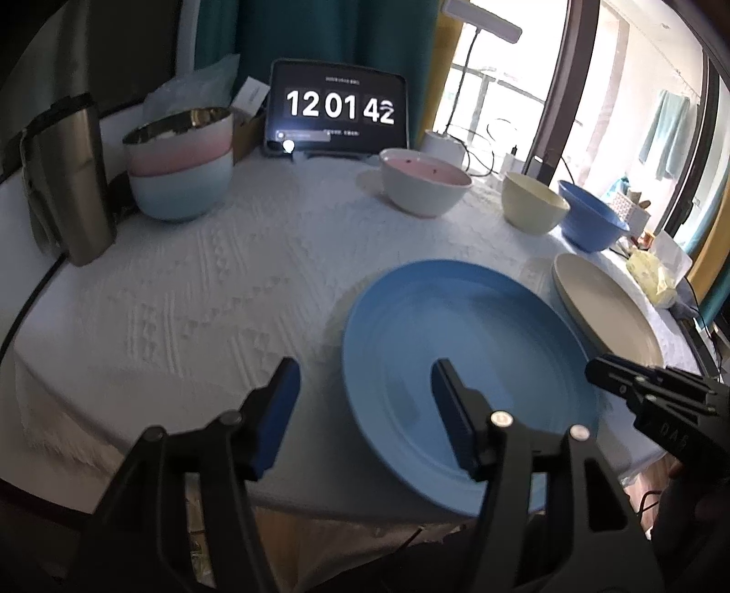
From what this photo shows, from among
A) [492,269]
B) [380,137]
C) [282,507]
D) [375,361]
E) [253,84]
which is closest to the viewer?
[282,507]

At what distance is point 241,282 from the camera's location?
20.1cm

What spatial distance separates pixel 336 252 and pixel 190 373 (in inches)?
6.23

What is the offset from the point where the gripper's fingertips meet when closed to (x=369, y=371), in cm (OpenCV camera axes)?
(0.4, 0.8, 2.3)

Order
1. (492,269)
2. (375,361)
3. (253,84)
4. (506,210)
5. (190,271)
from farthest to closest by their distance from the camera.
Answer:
(506,210), (253,84), (492,269), (190,271), (375,361)

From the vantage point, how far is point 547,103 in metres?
0.48

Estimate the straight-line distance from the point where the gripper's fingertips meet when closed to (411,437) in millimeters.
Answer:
53

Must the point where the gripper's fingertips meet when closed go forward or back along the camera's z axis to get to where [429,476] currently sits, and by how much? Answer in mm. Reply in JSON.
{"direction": "back", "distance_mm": 21}

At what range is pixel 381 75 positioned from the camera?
0.39 metres

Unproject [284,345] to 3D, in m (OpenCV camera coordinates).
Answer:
(-0.050, 0.032, 0.170)

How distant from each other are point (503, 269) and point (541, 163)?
0.36 meters

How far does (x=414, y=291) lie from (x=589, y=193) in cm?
50.0

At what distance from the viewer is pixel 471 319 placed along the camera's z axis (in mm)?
210

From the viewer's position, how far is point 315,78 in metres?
0.36

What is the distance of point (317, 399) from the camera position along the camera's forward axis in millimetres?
149

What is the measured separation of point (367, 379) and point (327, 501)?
0.231ft

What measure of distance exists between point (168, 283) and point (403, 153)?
0.32 meters

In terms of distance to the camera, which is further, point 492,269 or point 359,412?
point 492,269

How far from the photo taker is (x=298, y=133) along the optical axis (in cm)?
38.0

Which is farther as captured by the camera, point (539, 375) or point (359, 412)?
point (539, 375)

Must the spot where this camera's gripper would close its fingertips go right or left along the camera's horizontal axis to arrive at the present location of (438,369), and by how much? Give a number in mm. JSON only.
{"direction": "right", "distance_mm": 31}

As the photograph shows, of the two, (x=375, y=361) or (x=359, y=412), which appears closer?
(x=359, y=412)

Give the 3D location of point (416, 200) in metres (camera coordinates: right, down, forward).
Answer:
(0.060, -0.105, 0.295)

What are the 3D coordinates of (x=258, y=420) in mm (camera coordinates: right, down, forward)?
(-32, 38, 75)

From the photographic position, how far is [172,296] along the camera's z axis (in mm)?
177

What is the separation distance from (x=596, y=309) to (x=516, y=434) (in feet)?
1.02

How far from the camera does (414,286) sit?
211mm
